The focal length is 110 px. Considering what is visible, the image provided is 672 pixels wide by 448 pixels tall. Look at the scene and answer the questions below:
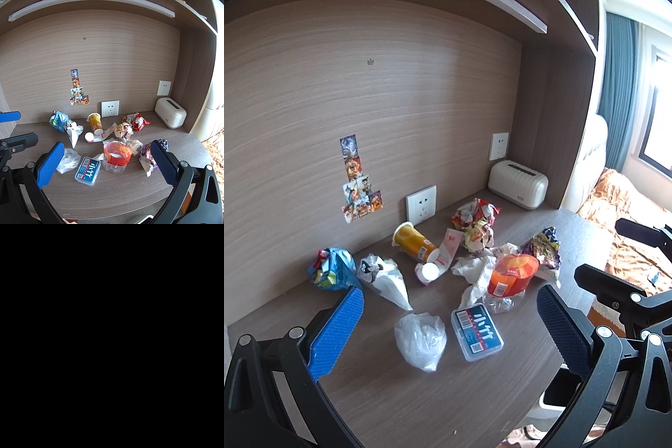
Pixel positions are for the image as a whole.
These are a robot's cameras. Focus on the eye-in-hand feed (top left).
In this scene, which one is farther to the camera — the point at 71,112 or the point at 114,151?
the point at 71,112

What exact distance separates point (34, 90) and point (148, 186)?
567 mm

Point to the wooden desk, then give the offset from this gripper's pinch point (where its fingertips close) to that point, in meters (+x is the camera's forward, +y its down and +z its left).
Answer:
[124,193], offset (0.103, 0.190, -0.044)

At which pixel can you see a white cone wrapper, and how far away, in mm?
(74, 133), 368 mm

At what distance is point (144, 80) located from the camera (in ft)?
1.550

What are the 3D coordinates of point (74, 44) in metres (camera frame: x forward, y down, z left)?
(0.318, -0.254, 0.137)

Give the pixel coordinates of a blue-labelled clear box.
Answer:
(88,171)

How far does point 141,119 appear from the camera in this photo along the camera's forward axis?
0.431 m

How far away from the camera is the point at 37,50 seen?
0.926 feet

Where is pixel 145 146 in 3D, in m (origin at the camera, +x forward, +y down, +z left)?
(0.324, 0.113, -0.111)

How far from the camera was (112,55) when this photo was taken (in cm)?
37.9

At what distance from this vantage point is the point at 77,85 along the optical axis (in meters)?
0.414

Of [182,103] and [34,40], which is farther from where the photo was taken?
[182,103]

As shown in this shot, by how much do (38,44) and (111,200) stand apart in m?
0.581

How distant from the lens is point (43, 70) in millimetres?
336

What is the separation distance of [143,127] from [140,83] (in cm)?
20.5

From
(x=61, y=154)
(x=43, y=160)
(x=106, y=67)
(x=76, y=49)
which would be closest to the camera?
(x=43, y=160)

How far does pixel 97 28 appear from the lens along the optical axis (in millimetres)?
301

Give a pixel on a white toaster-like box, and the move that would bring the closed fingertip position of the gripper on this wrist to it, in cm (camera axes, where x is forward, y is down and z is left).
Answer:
(170, 113), offset (31.7, -3.3, -28.2)

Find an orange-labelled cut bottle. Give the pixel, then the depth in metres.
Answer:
(117, 156), 0.241 metres

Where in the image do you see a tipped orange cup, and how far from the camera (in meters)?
(96, 123), 0.417 meters

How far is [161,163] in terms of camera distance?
84 millimetres

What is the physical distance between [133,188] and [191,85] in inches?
19.63
